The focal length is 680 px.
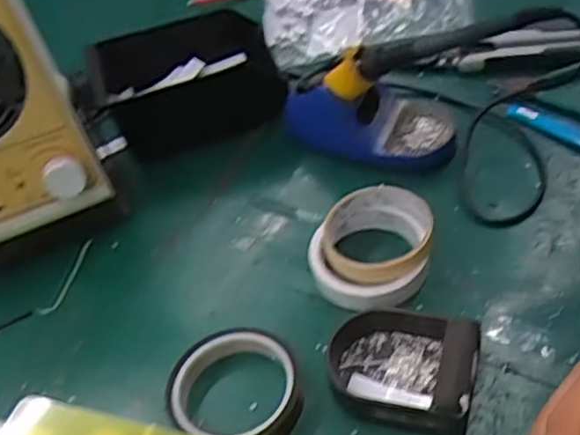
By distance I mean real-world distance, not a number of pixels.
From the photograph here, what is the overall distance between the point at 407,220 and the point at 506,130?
6.00 inches

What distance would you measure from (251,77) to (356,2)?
184 mm

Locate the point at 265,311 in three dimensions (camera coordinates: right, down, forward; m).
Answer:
(-0.018, 0.074, 0.536)

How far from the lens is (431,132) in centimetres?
60.5

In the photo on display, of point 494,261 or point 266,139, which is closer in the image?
point 494,261

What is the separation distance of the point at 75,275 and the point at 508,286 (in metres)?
0.347

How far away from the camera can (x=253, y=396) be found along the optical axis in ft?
1.567

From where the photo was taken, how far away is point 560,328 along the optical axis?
0.465 m

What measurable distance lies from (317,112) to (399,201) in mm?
117

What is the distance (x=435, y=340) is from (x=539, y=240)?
0.127 meters

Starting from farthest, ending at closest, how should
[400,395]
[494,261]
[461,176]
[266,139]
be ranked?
[266,139]
[461,176]
[494,261]
[400,395]

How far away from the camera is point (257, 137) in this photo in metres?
0.643

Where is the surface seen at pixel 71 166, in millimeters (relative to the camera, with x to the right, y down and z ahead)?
(-161, -37, 532)

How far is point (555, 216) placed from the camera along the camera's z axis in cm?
53.5

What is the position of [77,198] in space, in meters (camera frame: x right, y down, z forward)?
(-0.162, -0.014, 0.551)

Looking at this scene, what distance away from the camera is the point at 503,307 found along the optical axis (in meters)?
0.485

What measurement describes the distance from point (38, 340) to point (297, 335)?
199 millimetres

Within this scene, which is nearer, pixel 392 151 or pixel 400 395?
pixel 400 395

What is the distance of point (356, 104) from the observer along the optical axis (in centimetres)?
58.4

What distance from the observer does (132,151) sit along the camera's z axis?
0.639 metres

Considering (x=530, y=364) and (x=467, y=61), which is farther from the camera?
(x=467, y=61)

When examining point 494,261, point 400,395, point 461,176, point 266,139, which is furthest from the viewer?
point 266,139

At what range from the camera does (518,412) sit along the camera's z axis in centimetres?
43.4
